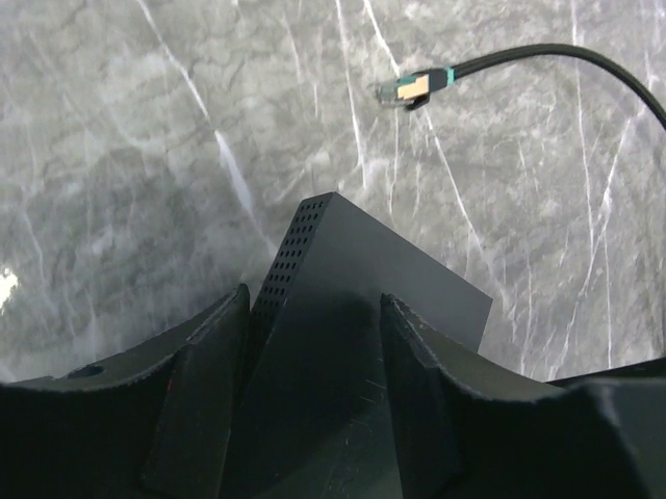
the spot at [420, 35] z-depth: 8.1 inches.
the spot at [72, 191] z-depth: 5.0 inches.
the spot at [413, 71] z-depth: 8.0 inches.
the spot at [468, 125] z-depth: 8.8 inches.
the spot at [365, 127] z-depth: 7.3 inches.
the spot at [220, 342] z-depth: 4.4 inches.
